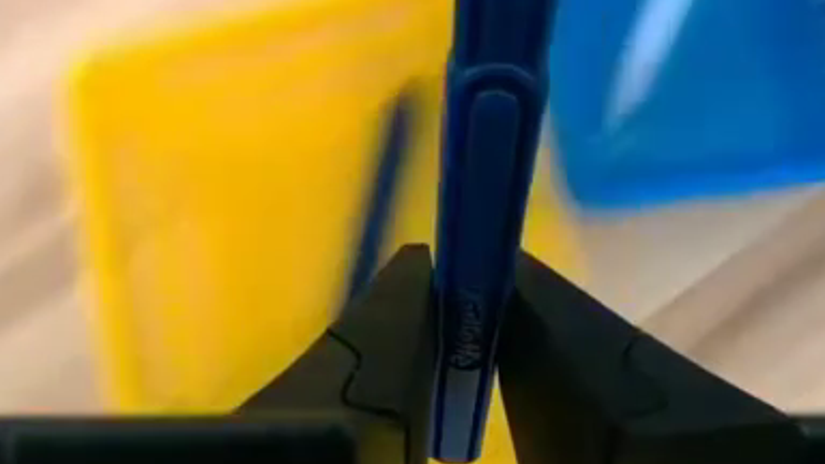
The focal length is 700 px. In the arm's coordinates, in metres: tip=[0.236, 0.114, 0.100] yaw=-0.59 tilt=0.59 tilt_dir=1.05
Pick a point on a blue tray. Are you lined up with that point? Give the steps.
Blue tray: pixel (789, 39)
Going straight down, the gripper lands at: (465, 285)
Error right in the image ≈ 0.110 m
Error up in the image ≈ 0.084 m
Image right, in the arm's axes = (cos(yaw), sin(yaw)) = (cos(-0.59), sin(-0.59)) = (0.831, -0.556)
Image up, in the arm's axes = (-sin(yaw), cos(yaw)) = (0.556, 0.831)
Move = error right × image right + error up × image up = 0.110 × (0.831, -0.556) + 0.084 × (0.556, 0.831) = (0.138, 0.009) m
New position = tip + move = (0.236, 0.114) + (0.138, 0.009) = (0.374, 0.123) m
Length of the move = √(0.138² + 0.009²) = 0.138 m
Lined up (within 0.02 m)? 0.138 ≥ 0.02, so no
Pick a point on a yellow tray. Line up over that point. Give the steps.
Yellow tray: pixel (226, 112)
Going straight down, the gripper lands at: (465, 285)
Error right in the image ≈ -0.064 m
Error up in the image ≈ 0.054 m
Image right, in the arm's axes = (cos(yaw), sin(yaw)) = (cos(-0.59), sin(-0.59)) = (0.831, -0.556)
Image up, in the arm's axes = (-sin(yaw), cos(yaw)) = (0.556, 0.831)
Move = error right × image right + error up × image up = -0.064 × (0.831, -0.556) + 0.054 × (0.556, 0.831) = (-0.023, 0.080) m
New position = tip + move = (0.236, 0.114) + (-0.023, 0.080) = (0.213, 0.194) m
Length of the move = √((-0.023)² + 0.080²) = 0.083 m
Lined up before the move (within 0.02 m)? 0.083 ≥ 0.02, so no
